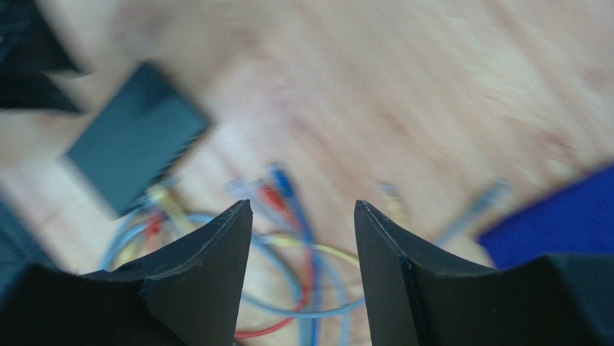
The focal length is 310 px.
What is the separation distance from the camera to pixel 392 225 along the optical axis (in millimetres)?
109

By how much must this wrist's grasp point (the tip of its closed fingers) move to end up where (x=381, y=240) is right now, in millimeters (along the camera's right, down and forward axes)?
(25, 4, -55)

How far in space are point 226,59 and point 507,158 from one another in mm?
312

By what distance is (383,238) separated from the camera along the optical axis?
95mm

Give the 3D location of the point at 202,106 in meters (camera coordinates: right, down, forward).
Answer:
(-0.113, -0.072, 0.344)

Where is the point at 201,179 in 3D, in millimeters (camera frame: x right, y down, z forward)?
(-117, 10, 356)

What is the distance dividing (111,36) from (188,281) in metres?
0.378

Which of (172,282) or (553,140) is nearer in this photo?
(172,282)

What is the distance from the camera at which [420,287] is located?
0.063 meters

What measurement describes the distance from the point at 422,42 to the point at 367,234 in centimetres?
26.6

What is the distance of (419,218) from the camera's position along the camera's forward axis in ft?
1.095

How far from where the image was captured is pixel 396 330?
80mm

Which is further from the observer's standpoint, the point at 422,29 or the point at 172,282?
the point at 422,29

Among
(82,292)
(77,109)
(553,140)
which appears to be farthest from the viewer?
(553,140)

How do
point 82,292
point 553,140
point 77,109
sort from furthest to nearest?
point 553,140, point 77,109, point 82,292

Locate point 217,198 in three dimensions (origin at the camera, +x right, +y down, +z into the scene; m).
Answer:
(-0.099, 0.032, 0.357)

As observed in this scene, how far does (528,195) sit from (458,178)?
2.86 inches

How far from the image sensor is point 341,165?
1.101 feet

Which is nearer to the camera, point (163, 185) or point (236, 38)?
point (236, 38)

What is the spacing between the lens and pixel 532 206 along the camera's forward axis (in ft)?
1.039

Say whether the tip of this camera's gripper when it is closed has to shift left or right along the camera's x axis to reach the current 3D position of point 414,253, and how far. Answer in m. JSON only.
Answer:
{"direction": "right", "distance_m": 0.030}

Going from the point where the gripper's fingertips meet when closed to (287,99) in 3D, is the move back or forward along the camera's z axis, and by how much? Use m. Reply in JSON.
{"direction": "forward", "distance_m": 0.183}

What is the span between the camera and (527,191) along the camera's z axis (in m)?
0.318

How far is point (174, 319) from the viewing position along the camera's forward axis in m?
0.062

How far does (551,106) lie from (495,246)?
0.150 m

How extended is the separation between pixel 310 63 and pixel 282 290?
25.8 centimetres

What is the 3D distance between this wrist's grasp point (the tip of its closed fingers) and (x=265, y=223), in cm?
21.4
